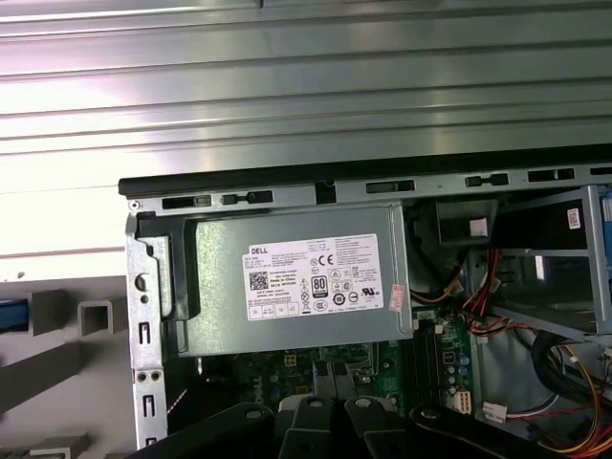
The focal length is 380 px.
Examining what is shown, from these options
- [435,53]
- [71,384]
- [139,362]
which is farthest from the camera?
[435,53]

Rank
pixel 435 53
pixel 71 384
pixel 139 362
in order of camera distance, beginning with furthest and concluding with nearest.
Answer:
pixel 435 53 > pixel 71 384 > pixel 139 362

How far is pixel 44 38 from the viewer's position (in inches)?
14.93

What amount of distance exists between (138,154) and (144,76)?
3.13 inches

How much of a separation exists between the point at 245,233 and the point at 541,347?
265 mm

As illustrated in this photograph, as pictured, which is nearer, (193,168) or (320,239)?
(320,239)

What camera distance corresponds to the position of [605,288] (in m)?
0.209

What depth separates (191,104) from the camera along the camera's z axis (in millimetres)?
379

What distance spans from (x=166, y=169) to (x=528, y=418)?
0.427 metres

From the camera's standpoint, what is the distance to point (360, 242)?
8.50 inches

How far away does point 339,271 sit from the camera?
0.215 metres

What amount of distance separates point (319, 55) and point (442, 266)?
244 mm

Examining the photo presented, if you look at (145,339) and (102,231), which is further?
(102,231)

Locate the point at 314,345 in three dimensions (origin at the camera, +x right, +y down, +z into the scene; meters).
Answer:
(0.005, 0.063, 0.214)

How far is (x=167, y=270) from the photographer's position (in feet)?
0.659

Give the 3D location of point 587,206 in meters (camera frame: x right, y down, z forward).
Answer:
(0.162, -0.016, 0.214)

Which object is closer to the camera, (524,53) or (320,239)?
(320,239)

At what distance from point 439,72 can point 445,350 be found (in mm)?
277

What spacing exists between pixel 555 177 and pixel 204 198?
0.646 ft

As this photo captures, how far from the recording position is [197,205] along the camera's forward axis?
0.676 feet

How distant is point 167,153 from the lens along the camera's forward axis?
1.237ft

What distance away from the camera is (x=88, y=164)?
37.5cm

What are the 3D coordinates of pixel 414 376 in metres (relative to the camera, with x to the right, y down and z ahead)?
(0.101, 0.131, 0.349)
